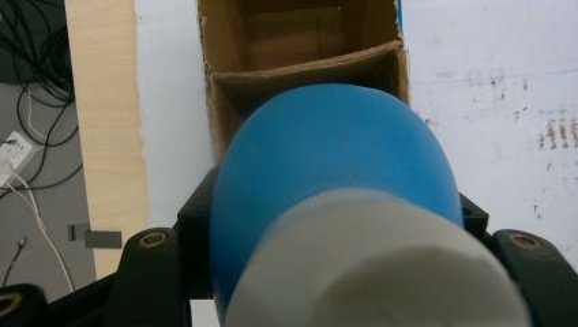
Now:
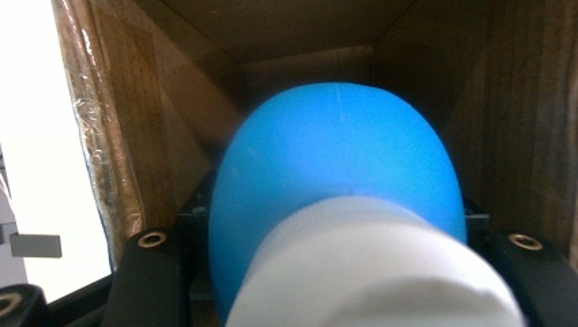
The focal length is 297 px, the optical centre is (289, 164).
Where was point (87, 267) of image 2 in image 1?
hidden
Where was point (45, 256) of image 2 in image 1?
[110, 247]
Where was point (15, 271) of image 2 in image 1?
[87, 259]
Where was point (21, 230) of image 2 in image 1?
[93, 227]
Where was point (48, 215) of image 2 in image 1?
[114, 216]
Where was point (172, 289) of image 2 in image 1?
on the gripper
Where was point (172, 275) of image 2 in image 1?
on the gripper
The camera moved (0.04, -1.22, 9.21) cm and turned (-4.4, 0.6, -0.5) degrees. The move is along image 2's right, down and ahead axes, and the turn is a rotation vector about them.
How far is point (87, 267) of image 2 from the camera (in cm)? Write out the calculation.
In image 1: hidden, so can't triangulate
Depth ≈ 26.6 cm
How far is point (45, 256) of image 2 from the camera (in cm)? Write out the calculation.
In image 1: (110, 247)
Lens distortion: small
Corrected for the turn = (110, 247) rotated by (4.4, -0.6, 0.5) degrees = (108, 222)
Disparity in x = 108 - 45 = 63 px
Pixels from centre = 108 - 289 = -181 px
Depth = (focal length · move right - pixels from centre · move ahead) / disparity = (297 · 0.04 - (-181) · 9.21) / 63 = (11.88 - (-1667.01)) / 63 = 1678.89 / 63 = 26.6 cm
